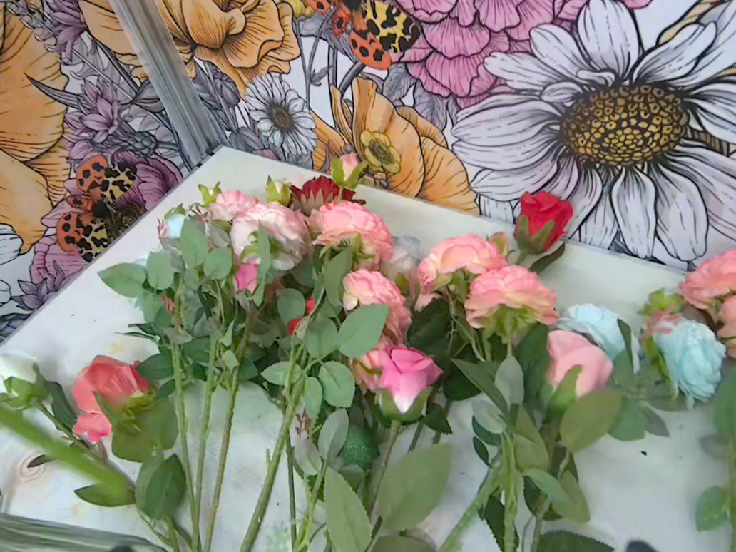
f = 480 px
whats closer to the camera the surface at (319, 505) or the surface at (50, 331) Pretty sure it's the surface at (319, 505).
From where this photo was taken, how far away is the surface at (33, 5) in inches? It's roughly 23.1 in from the lens.
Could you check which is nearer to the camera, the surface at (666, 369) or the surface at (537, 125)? I'd say the surface at (666, 369).
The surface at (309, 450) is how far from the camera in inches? The depth is 14.7 in.
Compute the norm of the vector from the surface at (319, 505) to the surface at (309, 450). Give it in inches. Roughly 1.6 in.
